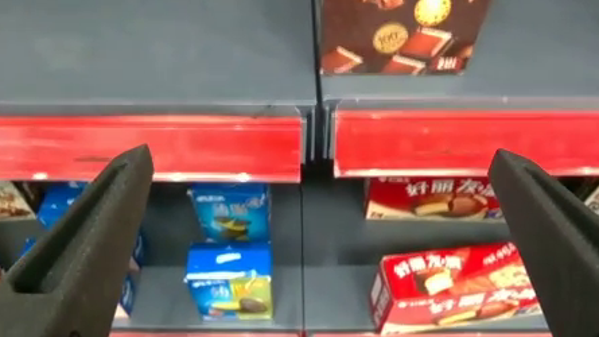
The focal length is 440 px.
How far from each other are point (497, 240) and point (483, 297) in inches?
6.77

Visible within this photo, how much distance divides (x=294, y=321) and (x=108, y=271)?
55.9 cm

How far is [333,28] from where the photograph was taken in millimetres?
271

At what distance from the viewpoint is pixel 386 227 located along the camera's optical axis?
71.3 cm

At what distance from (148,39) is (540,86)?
27.0cm

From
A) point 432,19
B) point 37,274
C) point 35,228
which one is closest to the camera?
point 37,274

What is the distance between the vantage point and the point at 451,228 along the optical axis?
0.713 meters

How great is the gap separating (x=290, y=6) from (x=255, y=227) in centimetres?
37.9

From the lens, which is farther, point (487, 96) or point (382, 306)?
point (382, 306)

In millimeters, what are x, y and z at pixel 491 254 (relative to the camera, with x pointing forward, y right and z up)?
(565, 246, -110)

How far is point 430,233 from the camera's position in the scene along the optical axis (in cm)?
70.5

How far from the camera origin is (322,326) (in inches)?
24.17

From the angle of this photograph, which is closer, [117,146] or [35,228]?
[117,146]

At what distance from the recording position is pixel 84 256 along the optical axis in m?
0.083

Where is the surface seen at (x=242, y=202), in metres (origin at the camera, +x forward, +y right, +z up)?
(0.614, -0.080, -0.048)

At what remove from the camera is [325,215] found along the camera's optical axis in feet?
2.370

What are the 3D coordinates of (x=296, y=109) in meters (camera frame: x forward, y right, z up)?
(0.287, -0.002, 0.038)

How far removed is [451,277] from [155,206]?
45.5cm

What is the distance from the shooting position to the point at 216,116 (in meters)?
0.281

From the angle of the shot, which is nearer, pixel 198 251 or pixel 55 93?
pixel 55 93

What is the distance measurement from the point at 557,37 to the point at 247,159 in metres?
0.243

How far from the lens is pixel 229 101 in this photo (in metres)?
0.281

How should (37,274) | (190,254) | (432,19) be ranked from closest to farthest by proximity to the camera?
(37,274)
(432,19)
(190,254)
